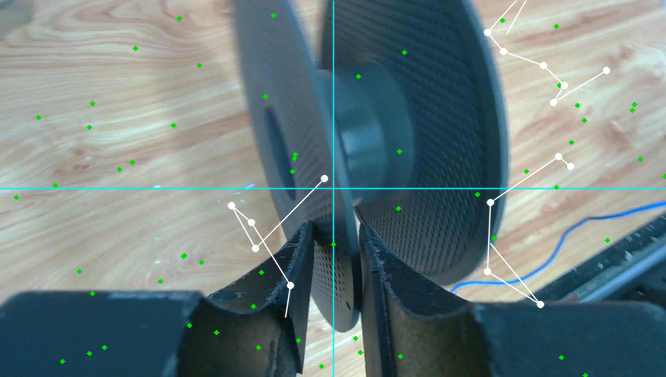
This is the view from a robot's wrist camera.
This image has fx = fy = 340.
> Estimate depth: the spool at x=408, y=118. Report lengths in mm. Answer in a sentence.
I'd estimate 153 mm.
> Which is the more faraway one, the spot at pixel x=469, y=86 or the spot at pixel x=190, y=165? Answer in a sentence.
That's the spot at pixel x=190, y=165.
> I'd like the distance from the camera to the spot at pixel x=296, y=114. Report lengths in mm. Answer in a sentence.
That's 134 mm.
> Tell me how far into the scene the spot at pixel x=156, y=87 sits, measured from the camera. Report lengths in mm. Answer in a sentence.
I'd say 265 mm.
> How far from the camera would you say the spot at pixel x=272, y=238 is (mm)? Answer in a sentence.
It's roughly 285 mm from the lens.
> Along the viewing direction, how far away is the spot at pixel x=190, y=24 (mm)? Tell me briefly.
Looks like 275 mm.
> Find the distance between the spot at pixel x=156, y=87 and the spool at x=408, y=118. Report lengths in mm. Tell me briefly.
Close to 214 mm.
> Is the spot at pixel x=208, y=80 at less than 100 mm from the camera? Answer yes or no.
No
